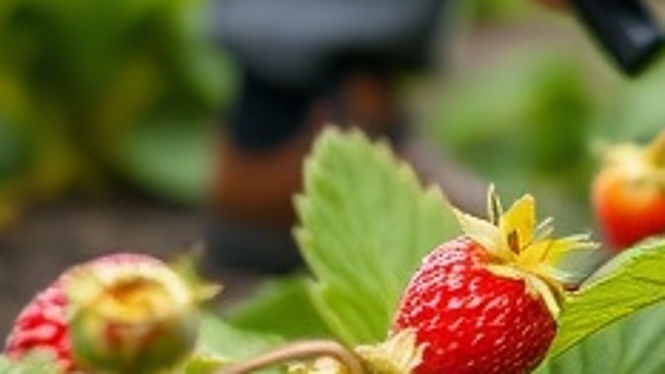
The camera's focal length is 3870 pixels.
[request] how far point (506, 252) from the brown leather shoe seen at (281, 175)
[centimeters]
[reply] Estimated: 91.9 cm.
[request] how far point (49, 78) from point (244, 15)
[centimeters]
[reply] Estimated: 50.6 cm.
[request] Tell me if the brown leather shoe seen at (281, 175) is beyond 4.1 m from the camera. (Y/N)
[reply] N.
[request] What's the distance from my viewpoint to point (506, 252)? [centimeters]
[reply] About 116.9 cm.
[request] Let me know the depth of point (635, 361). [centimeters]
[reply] Around 124.4 cm.
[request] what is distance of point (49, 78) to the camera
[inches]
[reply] I'd estimate 100.0 in.
